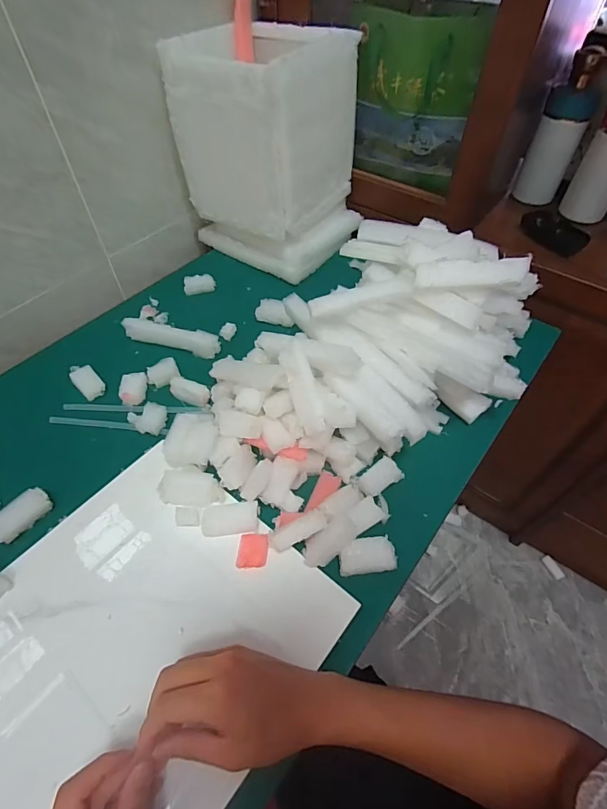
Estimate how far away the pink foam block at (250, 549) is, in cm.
41.8
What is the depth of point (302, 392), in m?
0.454
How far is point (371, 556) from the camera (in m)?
0.412
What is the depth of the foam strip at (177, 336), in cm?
61.7
